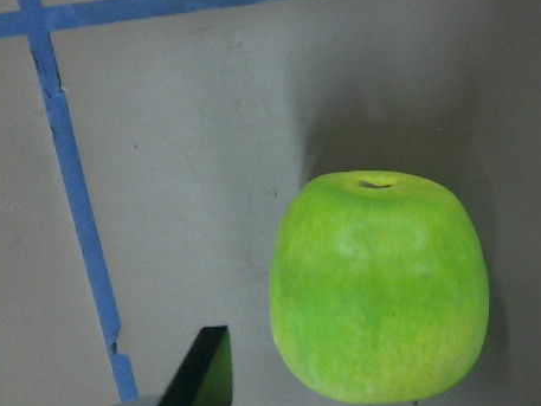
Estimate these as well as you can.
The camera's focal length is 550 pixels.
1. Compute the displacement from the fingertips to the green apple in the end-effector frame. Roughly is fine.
Left: 4 mm, up: 11 mm and forward: 12 mm
